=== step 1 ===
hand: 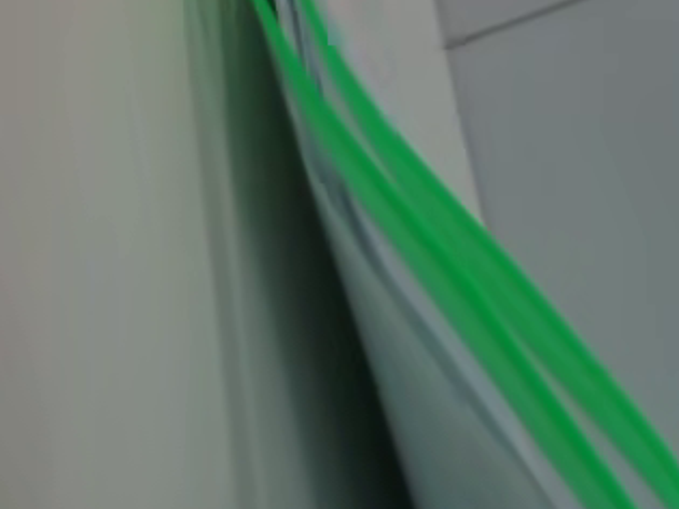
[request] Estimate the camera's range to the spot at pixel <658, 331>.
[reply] Around 47 centimeters.
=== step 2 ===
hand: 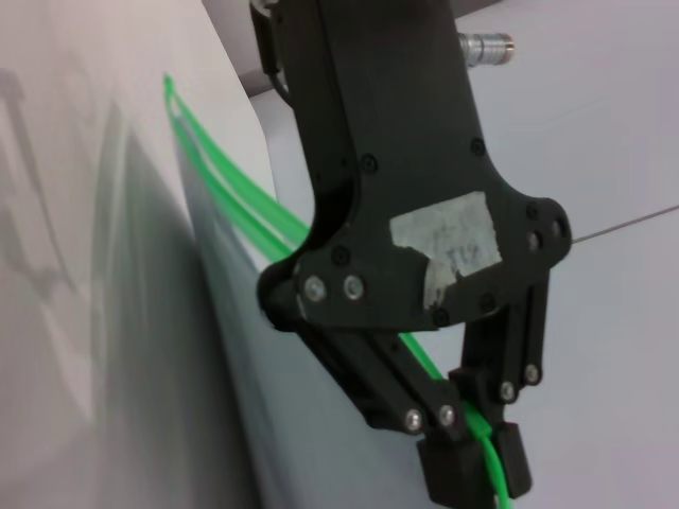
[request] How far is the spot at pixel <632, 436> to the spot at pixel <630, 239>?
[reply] Around 17 centimeters.
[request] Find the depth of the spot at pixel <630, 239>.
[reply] Around 53 centimeters.
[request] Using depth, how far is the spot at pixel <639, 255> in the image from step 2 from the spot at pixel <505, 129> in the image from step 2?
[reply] Around 20 centimeters.
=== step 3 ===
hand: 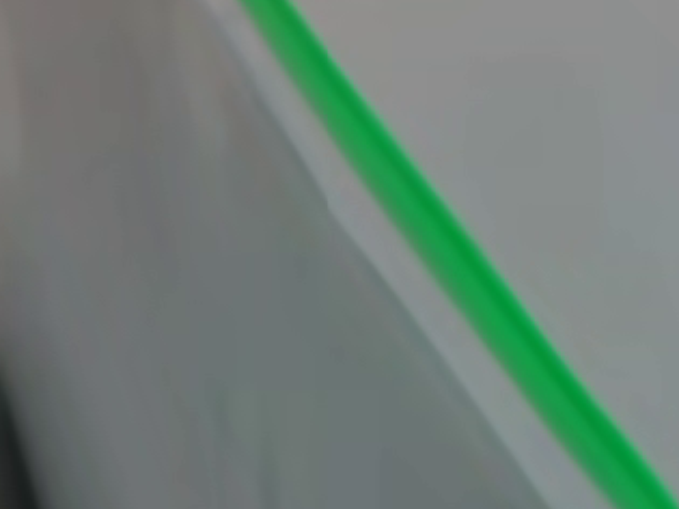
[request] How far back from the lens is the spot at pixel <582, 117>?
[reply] Around 49 centimeters.
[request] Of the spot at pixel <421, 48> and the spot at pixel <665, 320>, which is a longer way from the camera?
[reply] The spot at pixel <421, 48>.
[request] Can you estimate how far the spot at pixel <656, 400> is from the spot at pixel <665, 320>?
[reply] Around 3 centimeters.
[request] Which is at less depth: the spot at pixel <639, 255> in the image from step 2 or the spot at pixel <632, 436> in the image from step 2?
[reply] The spot at pixel <632, 436> in the image from step 2.
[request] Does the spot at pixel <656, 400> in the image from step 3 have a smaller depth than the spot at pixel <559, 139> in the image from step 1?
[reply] Yes.
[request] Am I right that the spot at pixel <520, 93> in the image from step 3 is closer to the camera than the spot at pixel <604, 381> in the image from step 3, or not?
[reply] No.
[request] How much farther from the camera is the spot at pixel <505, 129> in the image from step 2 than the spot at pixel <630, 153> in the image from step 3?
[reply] 17 centimeters.
